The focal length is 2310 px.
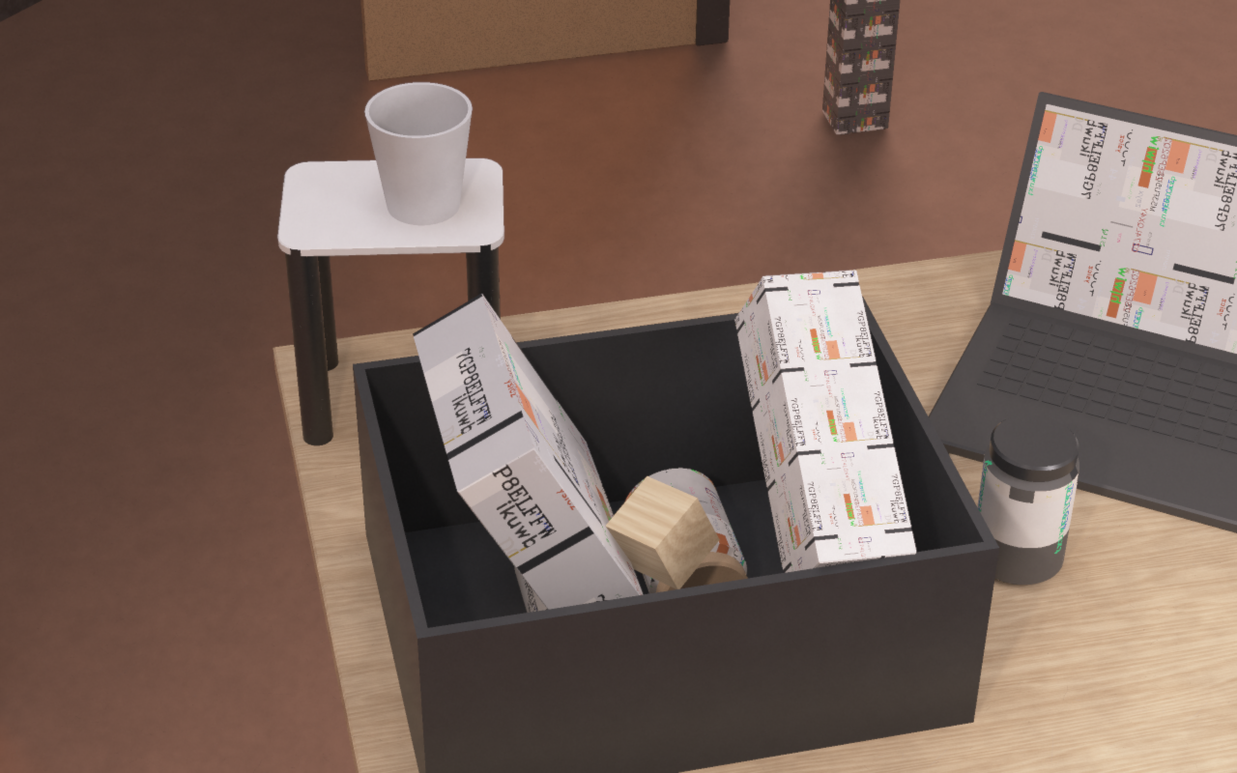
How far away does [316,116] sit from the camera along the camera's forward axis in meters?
4.07

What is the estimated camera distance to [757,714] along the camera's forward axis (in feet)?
5.30

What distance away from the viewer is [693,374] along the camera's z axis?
1799 millimetres

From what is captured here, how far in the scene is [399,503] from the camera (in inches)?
71.24

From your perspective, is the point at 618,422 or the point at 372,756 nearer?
the point at 372,756

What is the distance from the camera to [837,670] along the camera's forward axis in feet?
5.28

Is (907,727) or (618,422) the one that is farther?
(618,422)

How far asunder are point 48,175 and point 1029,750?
266.0cm

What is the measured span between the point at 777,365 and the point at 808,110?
2.56 m

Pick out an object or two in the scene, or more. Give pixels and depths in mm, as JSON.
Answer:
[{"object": "jar", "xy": [1029, 496], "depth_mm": 1728}, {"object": "cup", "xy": [420, 149], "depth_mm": 1766}]

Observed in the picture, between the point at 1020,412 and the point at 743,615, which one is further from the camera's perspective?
the point at 1020,412

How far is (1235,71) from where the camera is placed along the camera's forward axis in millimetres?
4220

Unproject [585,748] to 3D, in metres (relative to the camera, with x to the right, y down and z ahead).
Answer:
(-0.023, 0.250, 1.597)

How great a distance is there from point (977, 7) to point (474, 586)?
2879mm

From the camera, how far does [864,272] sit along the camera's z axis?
2.12 metres

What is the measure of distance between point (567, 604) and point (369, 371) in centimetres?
25.7

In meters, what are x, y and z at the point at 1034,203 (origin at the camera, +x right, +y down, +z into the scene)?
(0.367, -0.161, 2.036)

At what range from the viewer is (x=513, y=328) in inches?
80.69
